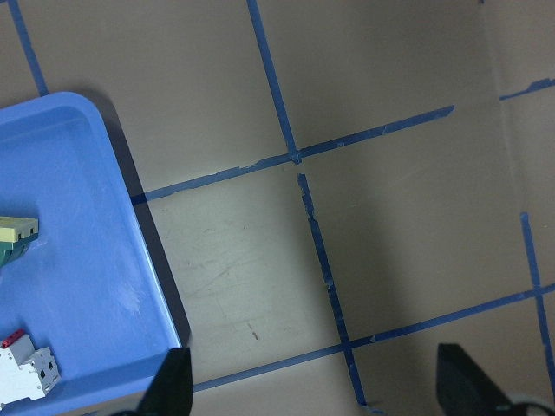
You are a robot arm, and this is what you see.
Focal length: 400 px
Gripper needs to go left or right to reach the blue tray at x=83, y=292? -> Left.
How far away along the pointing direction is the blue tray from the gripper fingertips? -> 30 cm.
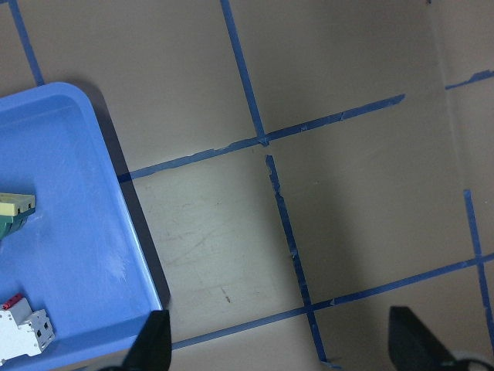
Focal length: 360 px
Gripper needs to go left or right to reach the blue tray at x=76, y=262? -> Left.
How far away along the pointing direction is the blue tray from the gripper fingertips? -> 30 cm.
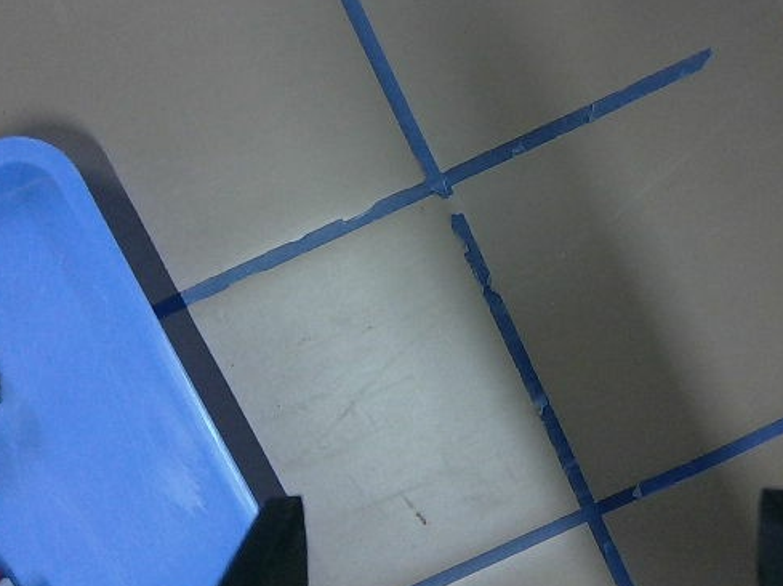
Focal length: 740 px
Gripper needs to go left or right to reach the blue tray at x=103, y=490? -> Left.
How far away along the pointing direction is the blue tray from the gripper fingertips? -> 30 cm.
